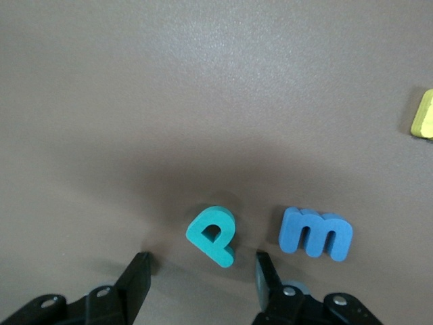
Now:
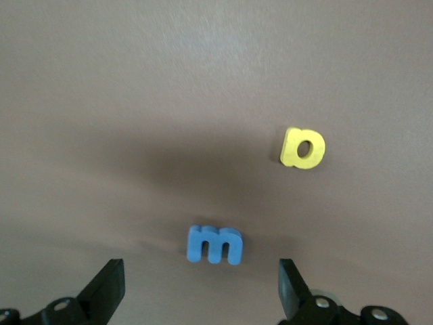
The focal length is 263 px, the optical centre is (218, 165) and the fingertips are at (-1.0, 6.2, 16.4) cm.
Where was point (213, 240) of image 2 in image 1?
[316, 226]
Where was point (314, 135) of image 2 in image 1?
out of view
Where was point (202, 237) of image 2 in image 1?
[303, 222]
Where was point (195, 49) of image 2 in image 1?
out of view
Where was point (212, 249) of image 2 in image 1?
[314, 238]
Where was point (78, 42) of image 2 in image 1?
out of view
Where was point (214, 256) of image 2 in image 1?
[314, 247]
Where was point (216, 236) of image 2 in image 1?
[321, 221]
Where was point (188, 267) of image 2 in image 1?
[280, 258]
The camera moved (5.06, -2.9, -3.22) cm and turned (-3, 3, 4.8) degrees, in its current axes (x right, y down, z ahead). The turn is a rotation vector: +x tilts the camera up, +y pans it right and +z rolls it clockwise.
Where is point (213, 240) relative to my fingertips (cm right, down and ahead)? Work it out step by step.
In image 1: (316, 226)
Lens distortion: small
Without the rotation = (316, 226) rotated by (3, -3, -4.8) degrees = (304, 203)
Parallax in x = 304 - 213 = 91 px
Pixels from centre = 304 - 218 = 86 px
Depth = (focal length · move right - pixels from centre · move ahead) / parallax = (263 · 5.06 - 86 · (-3.22)) / 91 = (1330.78 - (-276.92)) / 91 = 1607.7 / 91 = 17.7 cm
Right of the camera = (x - centre x) · depth / focal length = (213 - 218) · 17.7 / 263 = -0.3 cm
Down from the camera = (y - centre y) · depth / focal length = (240 - 165) · 17.7 / 263 = 5.0 cm
From the fingertips = (right, down, depth) - fingertips = (-0.3, 5.0, 17.7) - (-1.0, 6.2, 16.4) = (0.7, -1.2, 1.3) cm
Between the fingers? maybe
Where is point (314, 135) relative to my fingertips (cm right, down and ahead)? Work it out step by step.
In image 1: out of view, so can't triangulate
Depth ≈ 16.1 cm
Right of the camera = (x - centre x) · depth / focal length = (314 - 218) · 16.1 / 263 = 5.9 cm
Down from the camera = (y - centre y) · depth / focal length = (135 - 165) · 16.1 / 263 = -1.8 cm
From the fingertips = (right, down, depth) - fingertips = (5.9, -1.8, 16.1) - (-1.0, 6.2, 16.4) = (6.9, -8.0, -0.3) cm
Between the fingers? no
